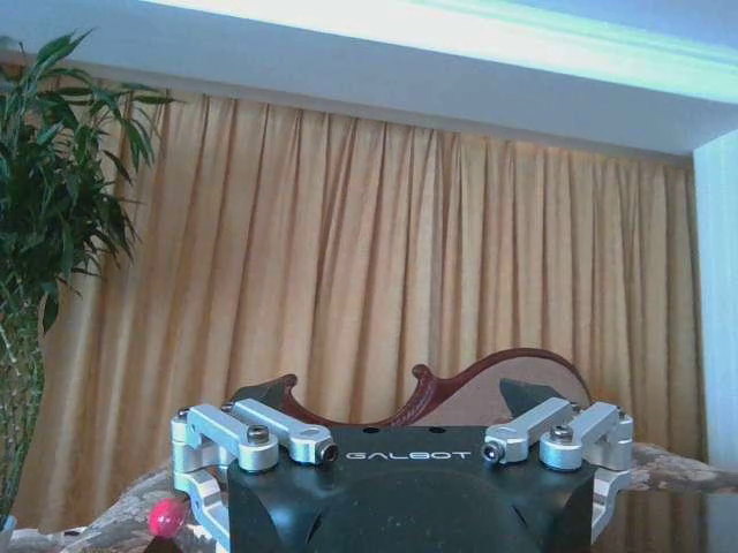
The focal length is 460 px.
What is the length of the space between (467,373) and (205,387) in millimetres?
1311

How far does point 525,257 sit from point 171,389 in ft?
6.89

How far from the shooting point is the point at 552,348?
2559 mm

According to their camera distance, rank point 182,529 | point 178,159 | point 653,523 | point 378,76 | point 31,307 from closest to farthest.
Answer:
point 182,529 < point 653,523 < point 31,307 < point 378,76 < point 178,159

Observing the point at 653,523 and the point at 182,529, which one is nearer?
the point at 182,529

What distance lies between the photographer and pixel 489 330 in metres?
2.63

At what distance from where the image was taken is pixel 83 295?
2.23m

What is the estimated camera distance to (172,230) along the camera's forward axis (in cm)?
237.0

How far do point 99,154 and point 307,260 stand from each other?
46.27 inches

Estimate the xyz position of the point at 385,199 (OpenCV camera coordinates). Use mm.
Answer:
(81, -476, 2601)

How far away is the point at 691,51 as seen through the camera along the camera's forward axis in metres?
2.03

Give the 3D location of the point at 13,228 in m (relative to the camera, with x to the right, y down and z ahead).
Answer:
(-1.226, -0.187, 1.540)

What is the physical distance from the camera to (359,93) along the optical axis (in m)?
2.26

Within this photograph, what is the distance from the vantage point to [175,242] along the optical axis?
2.37 meters

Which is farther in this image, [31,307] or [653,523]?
[31,307]

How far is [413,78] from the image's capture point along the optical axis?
209.2cm

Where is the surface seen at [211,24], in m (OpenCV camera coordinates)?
(-0.647, -1.047, 1.822)

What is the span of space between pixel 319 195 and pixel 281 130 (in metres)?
0.43

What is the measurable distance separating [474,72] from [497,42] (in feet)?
0.48

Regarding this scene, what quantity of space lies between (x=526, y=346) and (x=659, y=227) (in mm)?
1219

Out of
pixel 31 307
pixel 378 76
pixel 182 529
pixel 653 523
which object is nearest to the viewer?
pixel 182 529

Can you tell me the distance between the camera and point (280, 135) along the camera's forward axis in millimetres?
2549
